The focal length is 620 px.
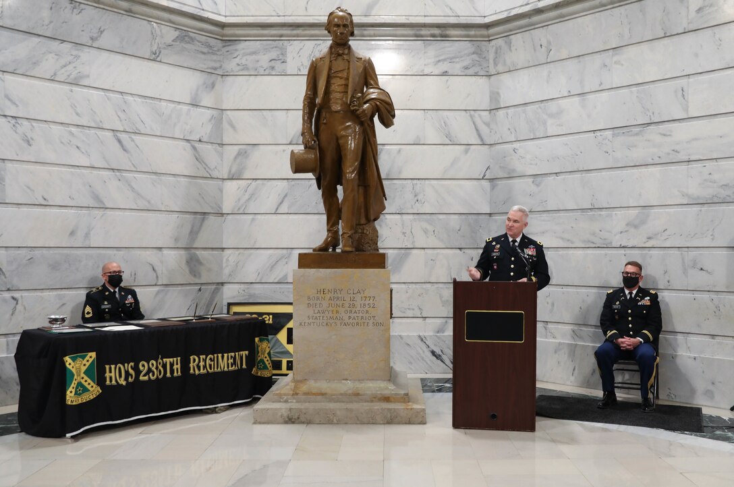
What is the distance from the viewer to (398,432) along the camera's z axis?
526 centimetres

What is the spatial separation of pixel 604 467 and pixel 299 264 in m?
3.16

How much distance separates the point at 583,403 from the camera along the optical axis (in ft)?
21.5

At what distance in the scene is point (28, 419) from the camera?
514 cm

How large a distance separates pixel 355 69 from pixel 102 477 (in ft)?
13.4

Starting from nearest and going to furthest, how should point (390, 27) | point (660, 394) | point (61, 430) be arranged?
1. point (61, 430)
2. point (660, 394)
3. point (390, 27)

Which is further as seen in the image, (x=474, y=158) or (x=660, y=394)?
(x=474, y=158)

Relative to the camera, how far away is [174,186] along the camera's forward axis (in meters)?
8.20

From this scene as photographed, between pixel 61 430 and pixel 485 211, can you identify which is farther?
pixel 485 211

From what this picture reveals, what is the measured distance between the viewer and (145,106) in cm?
792

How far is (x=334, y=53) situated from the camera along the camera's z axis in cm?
601

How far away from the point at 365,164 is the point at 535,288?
2050 mm

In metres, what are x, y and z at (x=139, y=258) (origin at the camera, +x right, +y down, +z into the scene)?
(-2.87, 0.18, 7.84)

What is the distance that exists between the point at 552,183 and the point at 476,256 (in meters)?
1.42

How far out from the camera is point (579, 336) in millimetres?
7660

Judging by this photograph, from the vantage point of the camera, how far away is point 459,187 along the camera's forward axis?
859 cm

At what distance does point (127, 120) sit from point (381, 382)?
15.3ft

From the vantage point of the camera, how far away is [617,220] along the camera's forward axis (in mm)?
7391

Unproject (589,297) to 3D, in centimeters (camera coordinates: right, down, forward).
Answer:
(271, 66, 758)

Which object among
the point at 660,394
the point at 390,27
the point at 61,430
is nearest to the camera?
the point at 61,430

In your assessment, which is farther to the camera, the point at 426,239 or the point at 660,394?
the point at 426,239

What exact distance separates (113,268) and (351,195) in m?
3.03

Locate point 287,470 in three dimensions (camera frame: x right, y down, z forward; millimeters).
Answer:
(-550, 1576, 4320)
